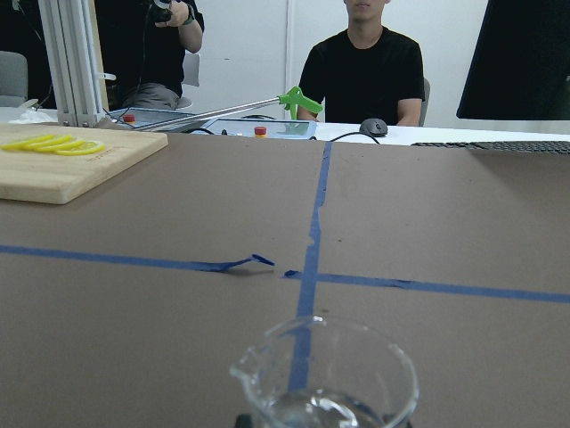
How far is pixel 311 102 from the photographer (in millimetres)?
1218

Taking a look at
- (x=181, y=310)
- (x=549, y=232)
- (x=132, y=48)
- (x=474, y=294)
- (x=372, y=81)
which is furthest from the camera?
(x=372, y=81)

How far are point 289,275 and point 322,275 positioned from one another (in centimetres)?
2.4

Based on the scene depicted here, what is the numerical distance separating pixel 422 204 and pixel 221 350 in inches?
10.85

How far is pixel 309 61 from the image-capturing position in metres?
1.668

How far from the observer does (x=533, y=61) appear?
643mm

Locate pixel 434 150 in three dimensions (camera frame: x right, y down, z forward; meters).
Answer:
(0.222, -0.094, 0.618)

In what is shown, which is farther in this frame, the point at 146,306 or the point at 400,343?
the point at 146,306

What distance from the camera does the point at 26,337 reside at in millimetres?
223

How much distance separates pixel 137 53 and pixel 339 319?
150.4 cm

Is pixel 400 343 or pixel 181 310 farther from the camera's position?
pixel 181 310

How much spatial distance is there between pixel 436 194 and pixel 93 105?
1.725 ft

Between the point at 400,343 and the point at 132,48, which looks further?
the point at 132,48

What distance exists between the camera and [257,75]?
97.67 inches

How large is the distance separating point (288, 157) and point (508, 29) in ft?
1.266

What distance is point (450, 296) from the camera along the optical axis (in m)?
0.271

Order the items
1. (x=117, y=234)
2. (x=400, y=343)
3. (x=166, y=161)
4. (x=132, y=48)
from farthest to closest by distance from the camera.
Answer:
(x=132, y=48)
(x=166, y=161)
(x=117, y=234)
(x=400, y=343)

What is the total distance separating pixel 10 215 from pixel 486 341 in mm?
390

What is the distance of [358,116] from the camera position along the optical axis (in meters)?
1.626

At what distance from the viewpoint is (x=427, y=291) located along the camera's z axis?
10.86 inches

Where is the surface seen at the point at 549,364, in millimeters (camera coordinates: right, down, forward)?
(139, 80, 216)

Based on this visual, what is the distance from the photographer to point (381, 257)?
1.038ft

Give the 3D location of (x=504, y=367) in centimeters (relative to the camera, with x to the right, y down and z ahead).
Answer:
(11.3, 8.0, 21.3)
